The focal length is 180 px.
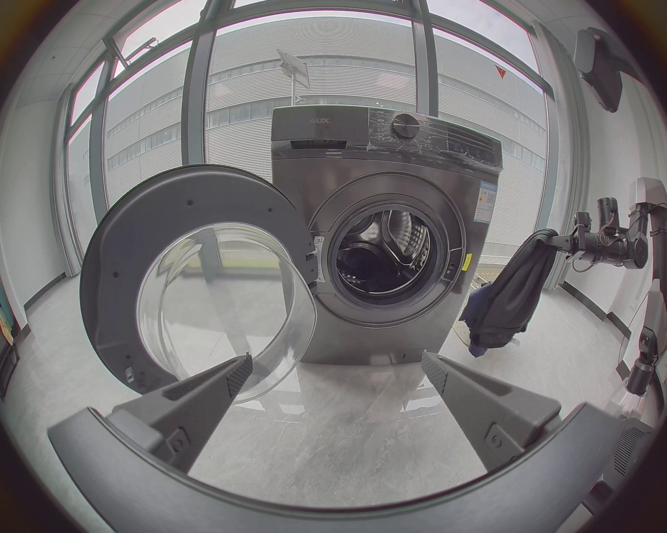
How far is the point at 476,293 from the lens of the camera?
61.0 cm

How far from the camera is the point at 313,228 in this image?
441 millimetres

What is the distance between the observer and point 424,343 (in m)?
0.611

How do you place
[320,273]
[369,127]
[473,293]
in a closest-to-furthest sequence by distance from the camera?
1. [369,127]
2. [320,273]
3. [473,293]

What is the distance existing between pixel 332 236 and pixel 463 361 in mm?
813

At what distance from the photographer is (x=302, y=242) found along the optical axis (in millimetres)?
375

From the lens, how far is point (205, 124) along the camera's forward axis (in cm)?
87.2

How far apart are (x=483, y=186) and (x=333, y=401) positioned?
0.809 m

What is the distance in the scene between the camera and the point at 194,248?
20.8cm

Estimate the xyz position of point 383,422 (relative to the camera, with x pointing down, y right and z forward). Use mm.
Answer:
(516, 163, 468)

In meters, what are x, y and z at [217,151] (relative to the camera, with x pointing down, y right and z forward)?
(-0.814, -0.820, 1.002)

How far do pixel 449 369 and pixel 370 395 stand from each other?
2.138 ft

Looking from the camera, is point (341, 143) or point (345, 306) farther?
point (345, 306)

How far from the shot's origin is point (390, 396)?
55.6cm

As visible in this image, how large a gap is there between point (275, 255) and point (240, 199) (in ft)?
0.352

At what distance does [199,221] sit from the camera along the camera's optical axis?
20.4 cm

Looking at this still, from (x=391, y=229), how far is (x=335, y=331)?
0.459 metres

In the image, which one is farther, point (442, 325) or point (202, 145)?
point (202, 145)

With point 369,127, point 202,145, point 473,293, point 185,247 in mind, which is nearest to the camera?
point 185,247

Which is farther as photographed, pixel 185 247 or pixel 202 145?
pixel 202 145

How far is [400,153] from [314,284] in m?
0.369

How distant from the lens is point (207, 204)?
0.205 m

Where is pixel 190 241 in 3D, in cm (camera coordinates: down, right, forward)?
(-3.3, -19.1, 20.2)
